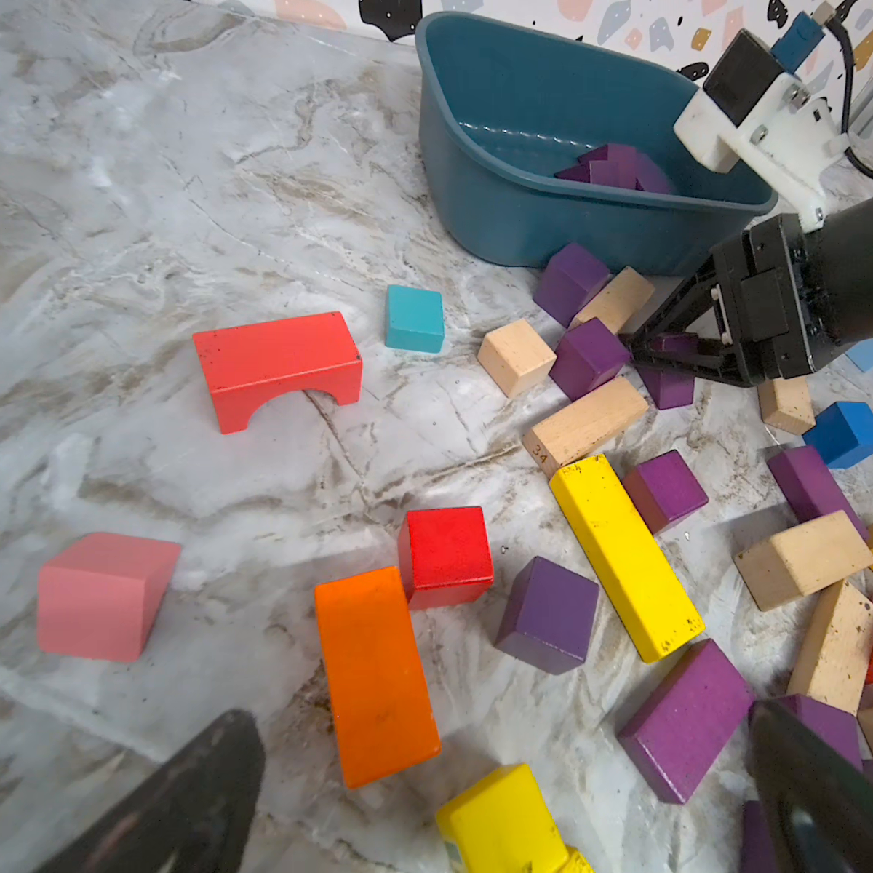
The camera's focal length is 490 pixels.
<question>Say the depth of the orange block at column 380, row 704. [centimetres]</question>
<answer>Maybe 15.2 centimetres.</answer>
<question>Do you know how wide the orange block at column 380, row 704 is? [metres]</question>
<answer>I'd say 0.028 metres.</answer>
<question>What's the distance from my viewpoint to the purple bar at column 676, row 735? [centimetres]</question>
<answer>The depth is 19.0 centimetres.</answer>
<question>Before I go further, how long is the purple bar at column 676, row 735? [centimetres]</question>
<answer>It comes to about 5.8 centimetres.</answer>
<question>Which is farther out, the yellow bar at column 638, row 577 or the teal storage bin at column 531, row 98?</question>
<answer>That would be the teal storage bin.</answer>
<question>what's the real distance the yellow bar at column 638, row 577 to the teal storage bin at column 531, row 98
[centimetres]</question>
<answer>I'd say 32.1 centimetres.</answer>
